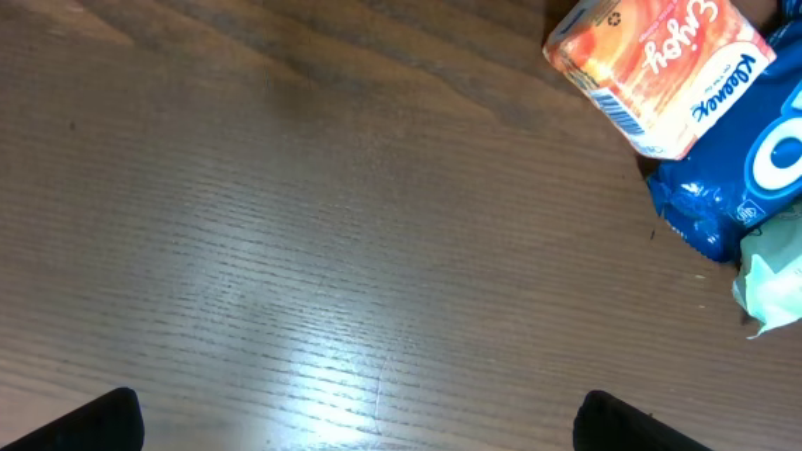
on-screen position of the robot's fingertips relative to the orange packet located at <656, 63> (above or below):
Below
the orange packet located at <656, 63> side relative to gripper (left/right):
Right
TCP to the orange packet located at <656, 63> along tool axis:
0.122 metres
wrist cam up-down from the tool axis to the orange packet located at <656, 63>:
0.061 metres up
